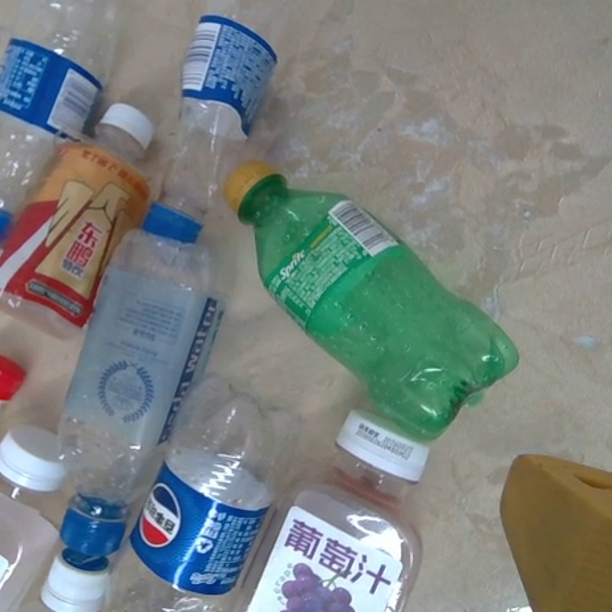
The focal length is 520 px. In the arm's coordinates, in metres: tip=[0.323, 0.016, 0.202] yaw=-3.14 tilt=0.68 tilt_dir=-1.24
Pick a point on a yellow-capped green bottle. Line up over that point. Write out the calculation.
Yellow-capped green bottle: at (388, 313)
Going straight down, the gripper lands at: (335, 413)
Gap right in the image ~ 0.029 m
Gap up in the image ~ 0.044 m
Image right, in the arm's axes = (cos(yaw), sin(yaw)) = (cos(-3.14), sin(-3.14)) = (-1.000, -0.002)
Image up, in the arm's axes = (-sin(yaw), cos(yaw)) = (0.002, -1.000)
Move = gap right * image right + gap up * image up = 0.029 * (-1.000, -0.002) + 0.044 * (0.002, -1.000) = (-0.029, -0.044) m
New position = tip + move = (0.323, 0.016) + (-0.029, -0.044) = (0.294, -0.028) m
Length of the move = sqrt((-0.029)**2 + (-0.044)**2) = 0.053 m
Lined up before moving (within 0.02 m)? 0.053 >= 0.02, so no
